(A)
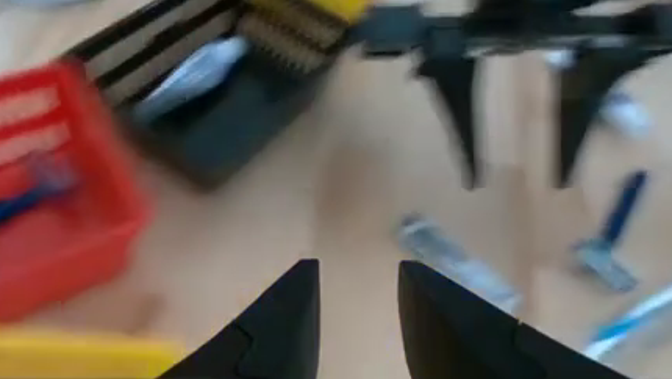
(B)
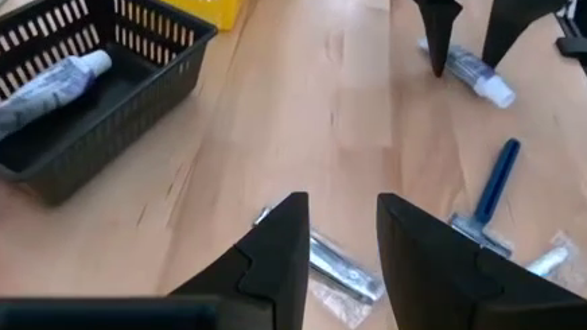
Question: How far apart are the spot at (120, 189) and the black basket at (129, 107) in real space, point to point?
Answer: 52 millimeters

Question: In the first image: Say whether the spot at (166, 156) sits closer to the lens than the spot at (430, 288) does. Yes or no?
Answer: no

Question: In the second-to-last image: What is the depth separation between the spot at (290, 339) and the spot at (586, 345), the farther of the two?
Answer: 225 millimeters

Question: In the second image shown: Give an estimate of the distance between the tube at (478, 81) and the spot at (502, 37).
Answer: 42 millimeters

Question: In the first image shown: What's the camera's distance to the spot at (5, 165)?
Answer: 273 millimeters

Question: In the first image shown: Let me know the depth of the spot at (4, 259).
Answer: 250 millimeters

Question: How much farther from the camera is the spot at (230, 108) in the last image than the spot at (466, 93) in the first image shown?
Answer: 45 millimeters

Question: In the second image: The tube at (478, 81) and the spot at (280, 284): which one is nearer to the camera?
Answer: the spot at (280, 284)

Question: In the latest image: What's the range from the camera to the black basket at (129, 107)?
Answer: 248 millimeters

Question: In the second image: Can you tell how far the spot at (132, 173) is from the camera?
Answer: 274 millimeters

